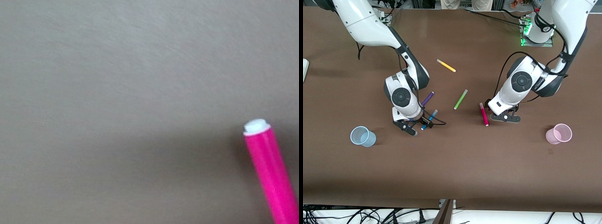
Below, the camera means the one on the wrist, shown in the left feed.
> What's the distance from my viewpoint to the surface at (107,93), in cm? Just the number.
22.9
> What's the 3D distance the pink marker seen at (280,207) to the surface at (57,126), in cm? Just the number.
13.3
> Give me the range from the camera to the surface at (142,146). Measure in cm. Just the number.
23.1
